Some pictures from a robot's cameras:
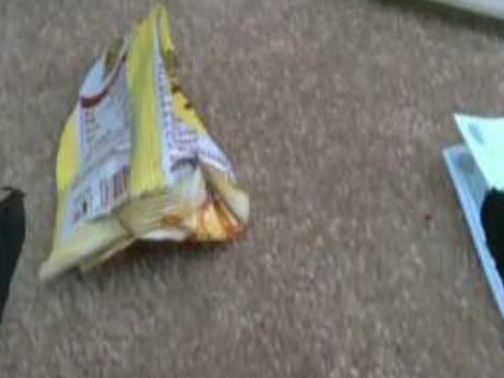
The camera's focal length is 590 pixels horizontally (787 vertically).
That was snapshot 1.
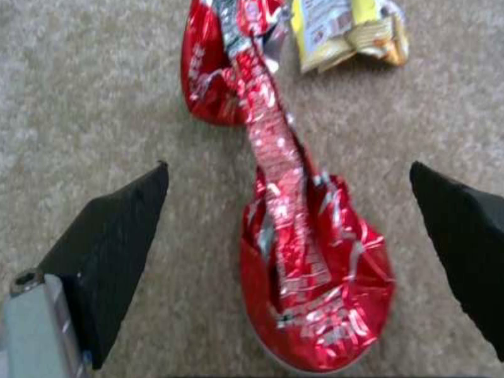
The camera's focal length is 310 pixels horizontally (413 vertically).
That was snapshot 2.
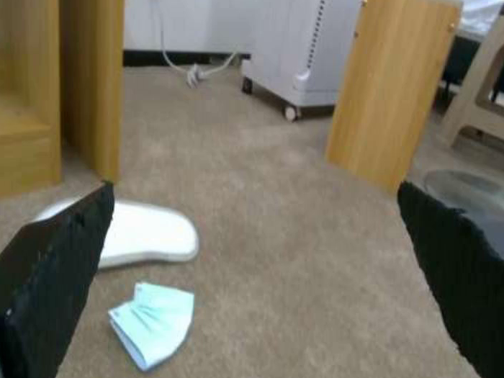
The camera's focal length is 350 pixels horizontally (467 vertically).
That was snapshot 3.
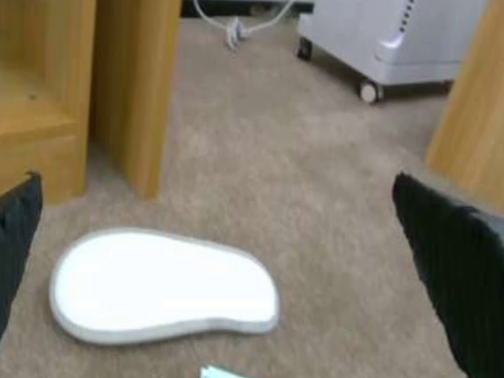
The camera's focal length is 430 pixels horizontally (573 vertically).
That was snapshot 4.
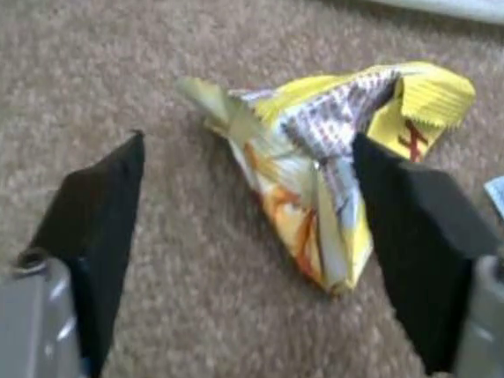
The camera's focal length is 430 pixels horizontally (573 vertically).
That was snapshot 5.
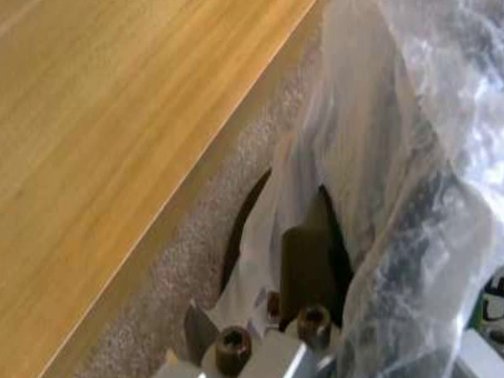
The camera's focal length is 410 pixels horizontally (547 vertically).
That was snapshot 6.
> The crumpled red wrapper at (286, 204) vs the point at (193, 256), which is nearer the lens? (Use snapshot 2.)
the crumpled red wrapper at (286, 204)
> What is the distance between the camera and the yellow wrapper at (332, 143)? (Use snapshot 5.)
0.145m
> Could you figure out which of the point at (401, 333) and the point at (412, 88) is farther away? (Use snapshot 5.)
the point at (412, 88)
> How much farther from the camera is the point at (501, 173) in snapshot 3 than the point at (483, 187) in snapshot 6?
1.373m
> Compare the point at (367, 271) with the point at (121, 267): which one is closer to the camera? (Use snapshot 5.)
the point at (121, 267)
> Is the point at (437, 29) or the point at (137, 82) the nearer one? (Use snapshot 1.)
the point at (137, 82)
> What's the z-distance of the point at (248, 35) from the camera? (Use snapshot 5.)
0.205m
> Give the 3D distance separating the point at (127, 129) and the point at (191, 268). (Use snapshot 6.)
0.115m
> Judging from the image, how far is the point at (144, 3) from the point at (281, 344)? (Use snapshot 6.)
0.246m
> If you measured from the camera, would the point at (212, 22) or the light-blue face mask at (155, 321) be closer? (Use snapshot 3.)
the light-blue face mask at (155, 321)
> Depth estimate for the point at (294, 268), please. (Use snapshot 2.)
0.102m
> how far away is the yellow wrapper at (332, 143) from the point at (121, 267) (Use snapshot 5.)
0.078m
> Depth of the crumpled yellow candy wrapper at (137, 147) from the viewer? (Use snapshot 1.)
0.199m
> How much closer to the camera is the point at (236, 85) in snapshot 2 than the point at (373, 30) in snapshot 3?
0.879m
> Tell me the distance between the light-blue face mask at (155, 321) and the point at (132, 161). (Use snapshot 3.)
0.421m
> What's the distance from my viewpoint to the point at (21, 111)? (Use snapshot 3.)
0.645m
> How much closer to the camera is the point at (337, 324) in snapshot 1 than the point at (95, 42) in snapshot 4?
0.472m
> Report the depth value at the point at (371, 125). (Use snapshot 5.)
0.157m
